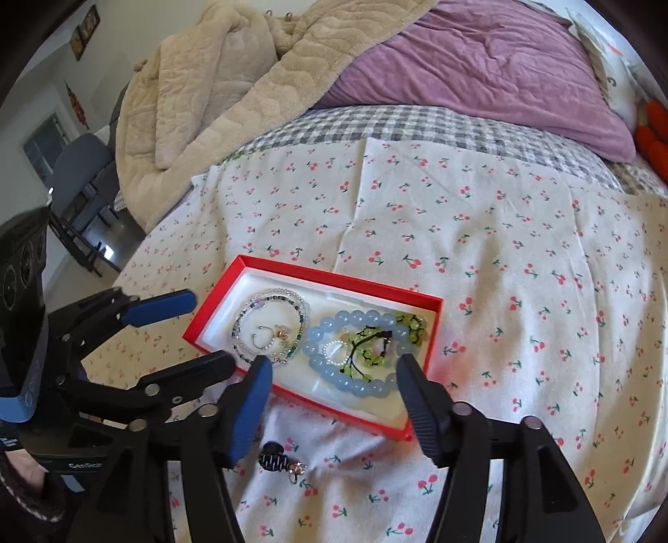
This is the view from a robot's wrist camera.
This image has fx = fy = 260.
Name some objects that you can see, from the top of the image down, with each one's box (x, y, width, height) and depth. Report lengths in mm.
1. red and white box: [183, 255, 260, 185], 198 mm
2. blue bead bracelet: [301, 310, 113, 88], 168 mm
3. earring: [275, 325, 14, 25], 191 mm
4. earring: [321, 340, 29, 26], 173 mm

